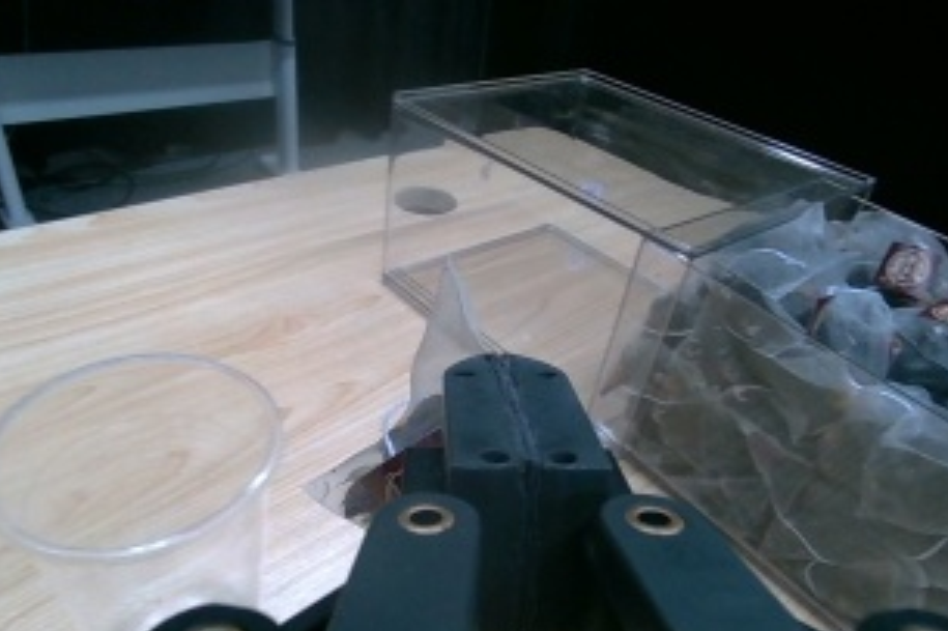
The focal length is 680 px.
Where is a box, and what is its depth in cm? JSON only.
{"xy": [846, 383], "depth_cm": 21.8}
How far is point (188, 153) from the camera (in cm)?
205.0
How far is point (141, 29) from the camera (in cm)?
160.6
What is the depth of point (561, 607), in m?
0.08
